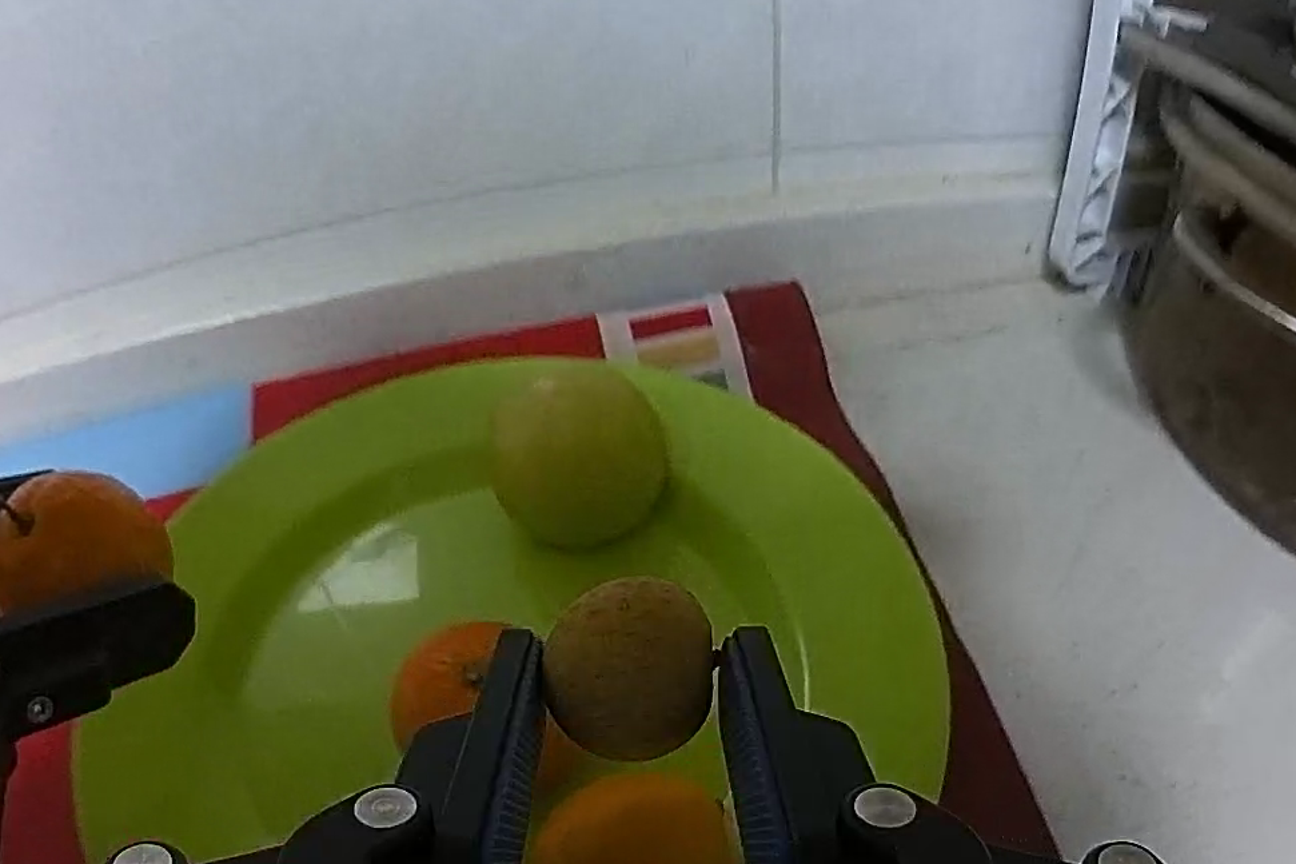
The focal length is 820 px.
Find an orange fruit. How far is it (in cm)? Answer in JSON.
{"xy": [67, 533], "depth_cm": 11.9}
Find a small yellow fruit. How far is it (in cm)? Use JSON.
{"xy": [630, 653], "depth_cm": 10.8}
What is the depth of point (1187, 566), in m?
0.210
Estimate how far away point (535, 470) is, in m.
0.210
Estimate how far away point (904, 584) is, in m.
0.191
